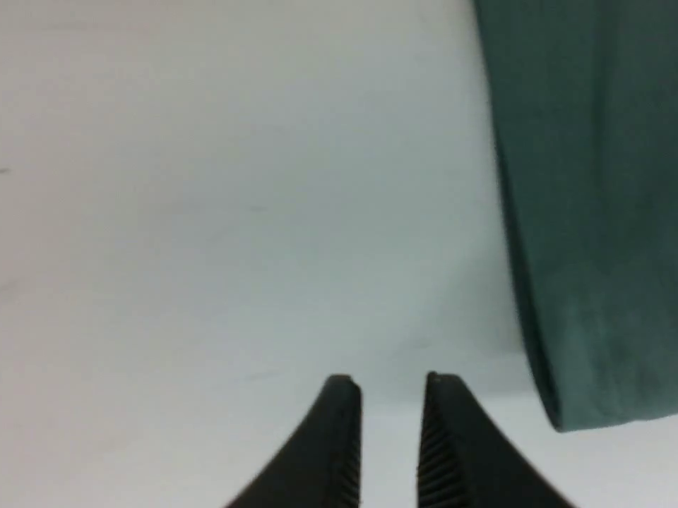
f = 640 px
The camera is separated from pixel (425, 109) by 8.9 in.
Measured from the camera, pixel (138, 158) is 9.5 in away.
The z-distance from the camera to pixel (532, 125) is 8.4 in.
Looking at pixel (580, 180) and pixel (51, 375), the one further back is pixel (51, 375).
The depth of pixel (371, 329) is 9.8 in.
